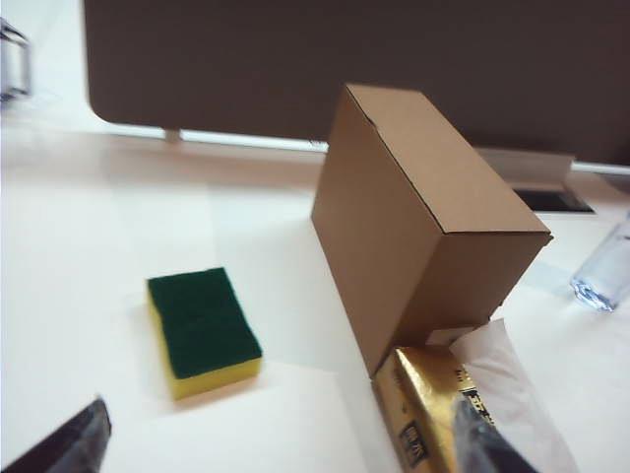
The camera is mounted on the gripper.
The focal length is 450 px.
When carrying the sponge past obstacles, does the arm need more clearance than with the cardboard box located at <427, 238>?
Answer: no
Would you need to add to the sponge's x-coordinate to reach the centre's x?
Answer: yes
